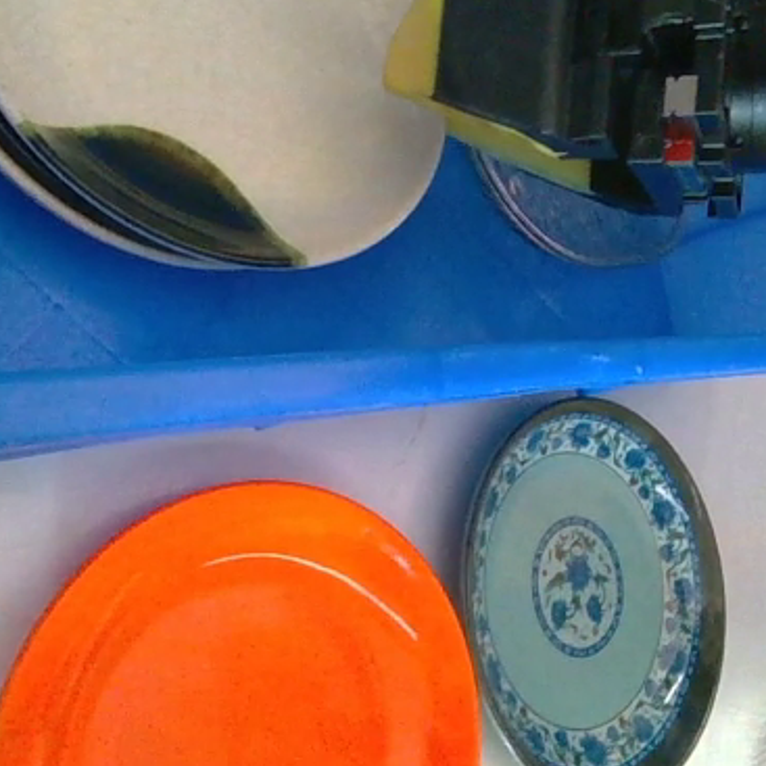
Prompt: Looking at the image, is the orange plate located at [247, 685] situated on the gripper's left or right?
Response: Left!

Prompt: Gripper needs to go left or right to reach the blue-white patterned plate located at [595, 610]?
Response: Right, that's it.

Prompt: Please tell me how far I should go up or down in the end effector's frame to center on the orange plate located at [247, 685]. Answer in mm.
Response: The up/down offset of the orange plate located at [247, 685] from the tool axis, in the gripper's frame, is 112 millimetres down.

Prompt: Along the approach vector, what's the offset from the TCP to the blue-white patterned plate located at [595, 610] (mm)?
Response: Something like 183 millimetres.

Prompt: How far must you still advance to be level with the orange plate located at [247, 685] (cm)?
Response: About 10.0 centimetres along the axis.

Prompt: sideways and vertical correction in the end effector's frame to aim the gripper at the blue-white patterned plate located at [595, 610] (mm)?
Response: It's 89 millimetres to the right and 160 millimetres down in the gripper's frame.

